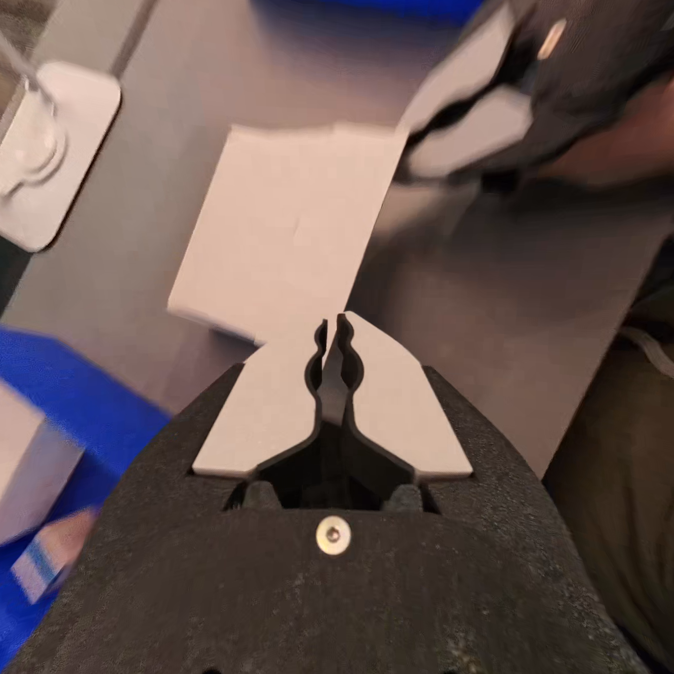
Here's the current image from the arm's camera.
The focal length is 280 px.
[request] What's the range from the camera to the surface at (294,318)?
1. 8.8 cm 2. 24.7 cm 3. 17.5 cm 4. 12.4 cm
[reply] 3
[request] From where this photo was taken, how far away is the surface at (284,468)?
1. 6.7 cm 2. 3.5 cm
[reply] 1
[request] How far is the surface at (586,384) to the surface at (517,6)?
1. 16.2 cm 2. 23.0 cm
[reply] 2
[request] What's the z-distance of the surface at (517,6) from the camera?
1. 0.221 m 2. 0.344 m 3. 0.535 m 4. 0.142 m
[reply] 4
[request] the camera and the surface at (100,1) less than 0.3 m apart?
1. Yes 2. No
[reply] 2
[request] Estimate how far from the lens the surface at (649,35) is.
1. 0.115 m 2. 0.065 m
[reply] 1
